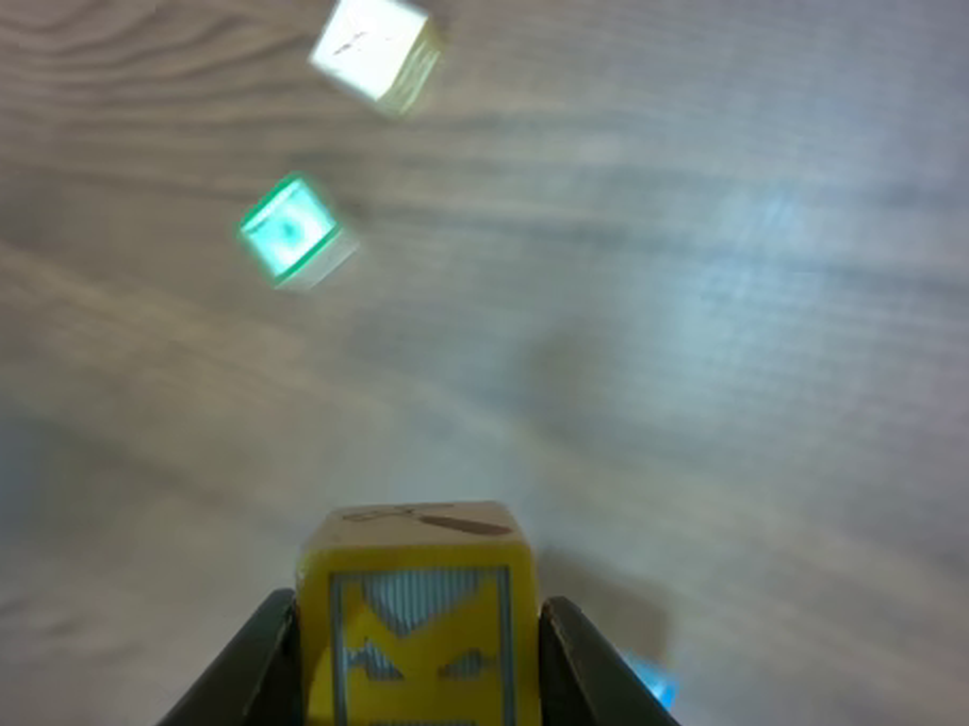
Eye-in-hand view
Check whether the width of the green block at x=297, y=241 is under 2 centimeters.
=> no
